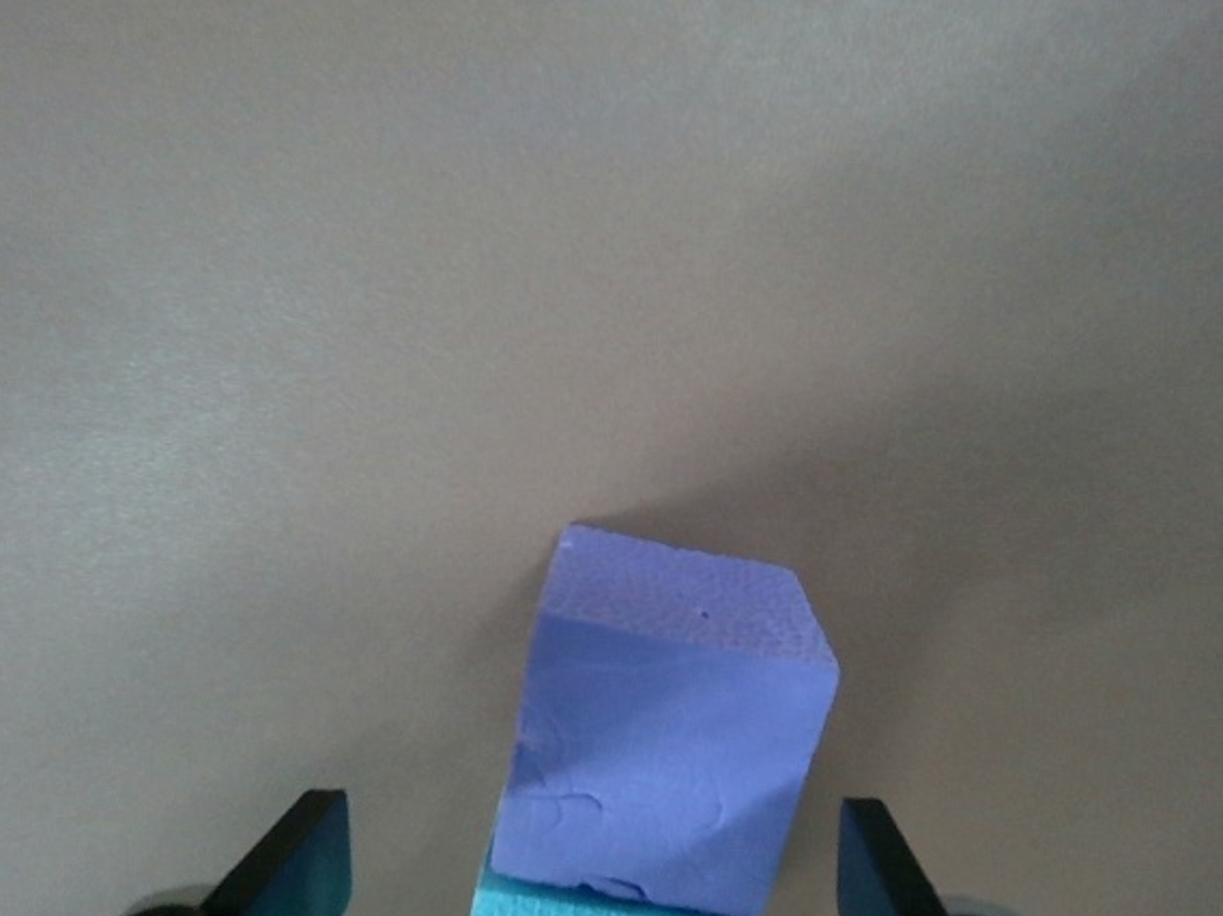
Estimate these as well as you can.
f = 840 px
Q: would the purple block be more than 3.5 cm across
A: yes
